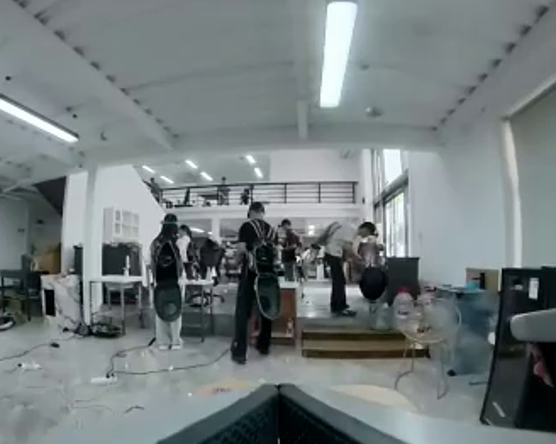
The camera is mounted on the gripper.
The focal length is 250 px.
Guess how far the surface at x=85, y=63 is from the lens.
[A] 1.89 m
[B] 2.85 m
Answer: A
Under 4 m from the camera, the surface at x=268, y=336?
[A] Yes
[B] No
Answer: A
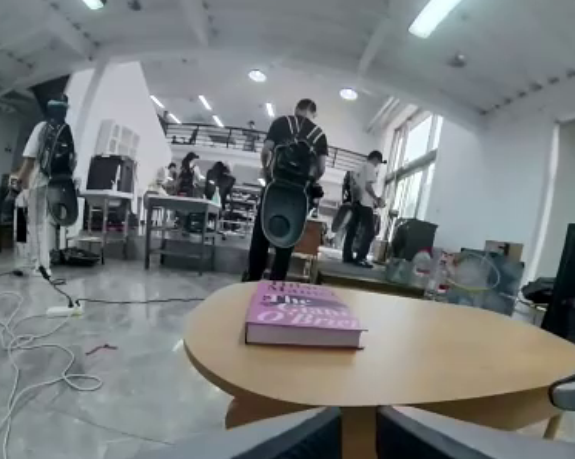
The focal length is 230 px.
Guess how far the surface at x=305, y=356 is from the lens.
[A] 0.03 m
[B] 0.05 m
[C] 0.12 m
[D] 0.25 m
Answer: D
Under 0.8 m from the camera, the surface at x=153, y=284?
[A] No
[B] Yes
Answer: A
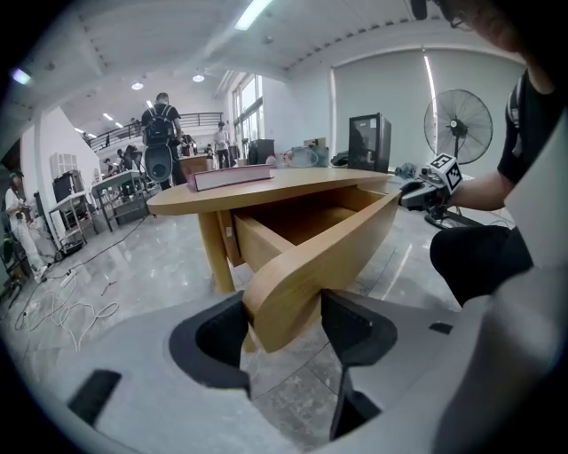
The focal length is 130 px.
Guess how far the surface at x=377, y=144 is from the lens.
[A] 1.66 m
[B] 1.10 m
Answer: B
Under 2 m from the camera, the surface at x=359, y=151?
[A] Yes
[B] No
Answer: A
